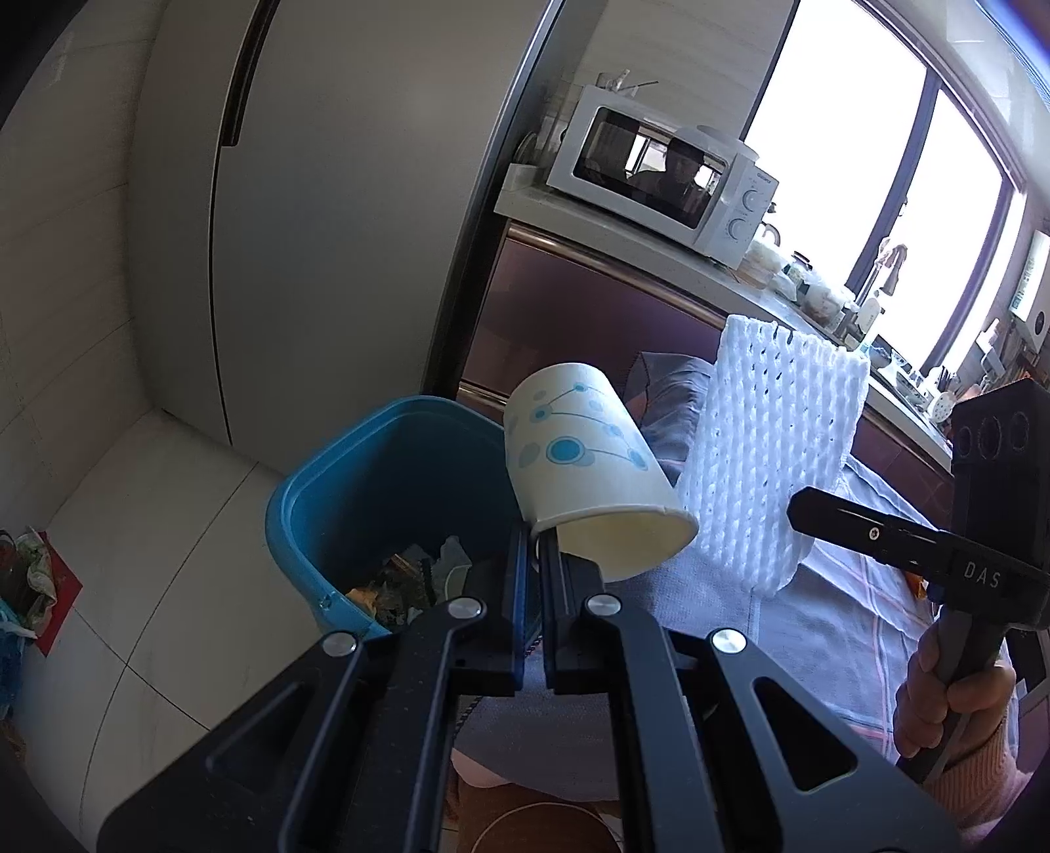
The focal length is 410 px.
[request] I'm trying to tell which is farther from the camera, the paper cup or the blue trash bin.
[reply] blue trash bin
[request] distance the blue trash bin at column 368, row 485 and the paper cup at column 587, row 476
Answer in cm. Leave out the unit.
[reply] 25.5
[request] Sanity check: how long is the paper cup really? Answer in cm. Leave out the unit.
[reply] 9.2
